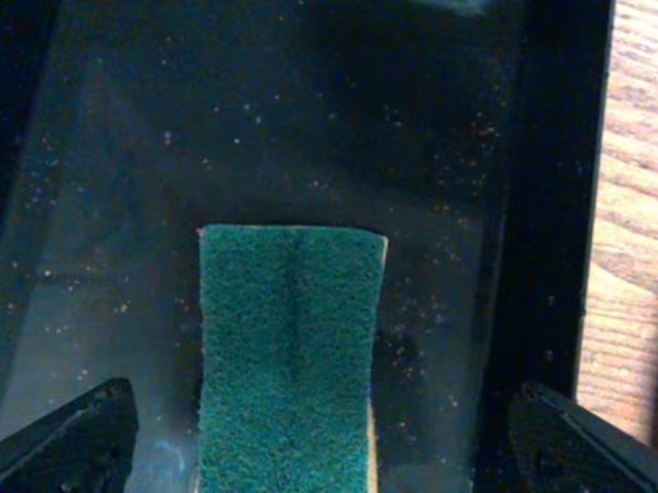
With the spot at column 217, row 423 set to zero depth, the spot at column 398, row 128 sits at 2 cm.
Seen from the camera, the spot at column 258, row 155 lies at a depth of 16 cm.
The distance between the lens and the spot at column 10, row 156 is 15 cm.
